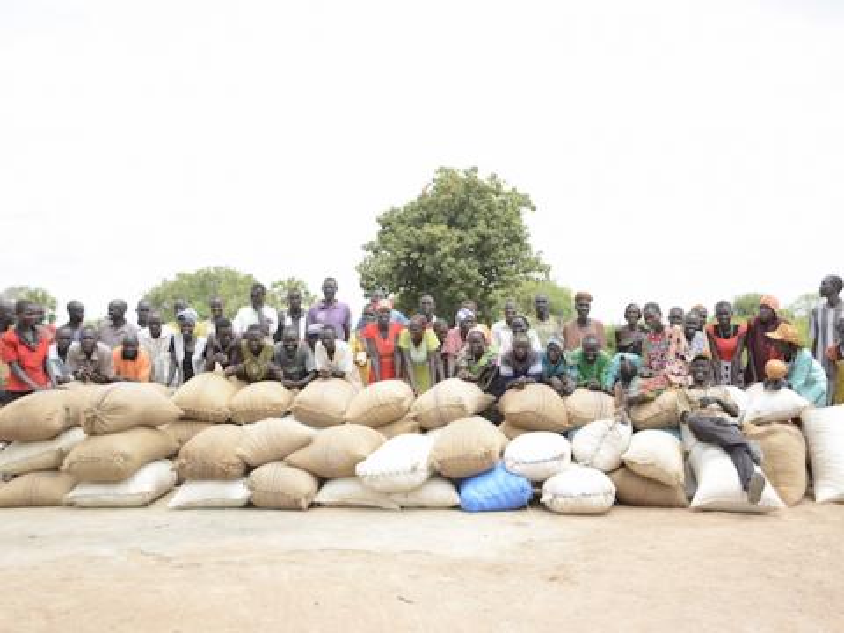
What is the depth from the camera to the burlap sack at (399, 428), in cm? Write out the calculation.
Edges: (378, 430), (418, 423)
Physical size parallel to the image plane: about 29.5 cm
Apparent size = sqrt((418 - 378)^2 + (430 - 423)^2) = 41 px
Focal length: about 790 px
Distance from the camera = focal length * physical size / apparent size = 790 * 29.5 / 41 = 568.4 cm
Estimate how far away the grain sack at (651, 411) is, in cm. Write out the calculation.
Edges: (629, 410), (680, 410)
Physical size parallel to the image plane: about 35.5 cm
Apparent size = 680 - 629 = 51 px
Distance from the camera = focal length * physical size / apparent size = 790 * 35.5 / 51 = 549.9 cm
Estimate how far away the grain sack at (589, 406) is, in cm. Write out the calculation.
Edges: (566, 412), (613, 397)
Physical size parallel to the image plane: about 34.6 cm
Apparent size = sqrt((613 - 566)^2 + (412 - 397)^2) = 49 px
Distance from the camera = focal length * physical size / apparent size = 790 * 34.6 / 49 = 557.8 cm
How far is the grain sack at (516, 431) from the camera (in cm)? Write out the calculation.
Edges: (502, 421), (527, 432)
Physical size parallel to the image plane: about 19.7 cm
Apparent size = sqrt((527 - 502)^2 + (432 - 421)^2) = 27 px
Distance from the camera = focal length * physical size / apparent size = 790 * 19.7 / 27 = 576.4 cm
